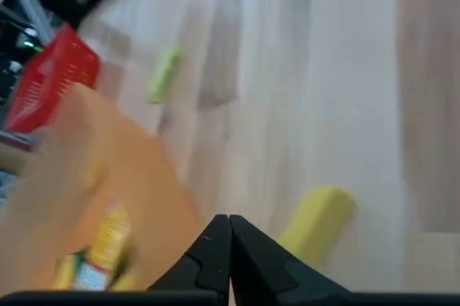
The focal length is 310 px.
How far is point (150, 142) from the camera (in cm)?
24.0
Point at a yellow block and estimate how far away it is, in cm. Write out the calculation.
Location: (326, 208)
Edge pixels: (297, 209), (338, 235)
Span in pixels = √((338 − 297)² + (235 − 209)²) = 49 px
Real span ≈ 2.1 cm
Distance = focal length × real span ÷ span in pixels = 310 × 2.1 ÷ 49 = 13.3 cm
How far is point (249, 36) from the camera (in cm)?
22.0
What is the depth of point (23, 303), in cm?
3.5
